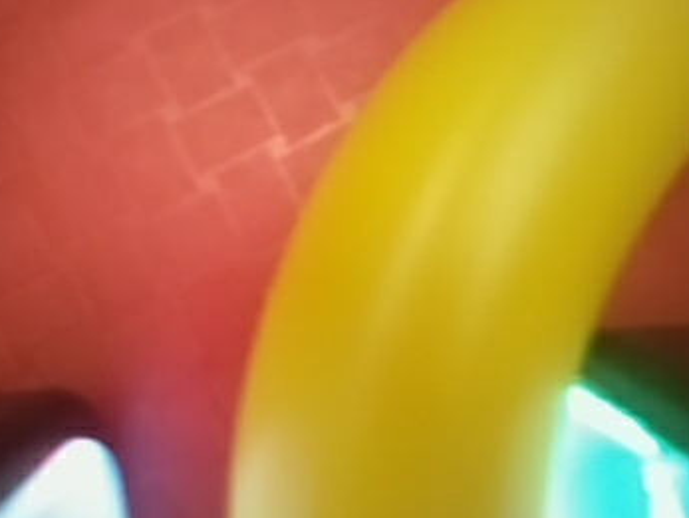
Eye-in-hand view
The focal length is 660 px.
Question: distance camera the point at 261,151
Use a full sentence.
Answer: The distance from the camera to the point at 261,151 is 67 mm.

Question: What's the distance to the point at 139,102 from the camera position? Use a full sentence.
Answer: The depth of the point at 139,102 is 66 mm.

Question: Is the point at 213,82 less than 100 mm out from the lens?
Answer: yes

Question: Estimate depth: the point at 195,145. Use a full sentence.
Answer: The z-distance from the camera to the point at 195,145 is 66 mm.

Question: From where this photo was taken, how far away is the point at 137,485? Use a full sentence.
Answer: Along the camera's viewing axis, the point at 137,485 is 65 mm out.

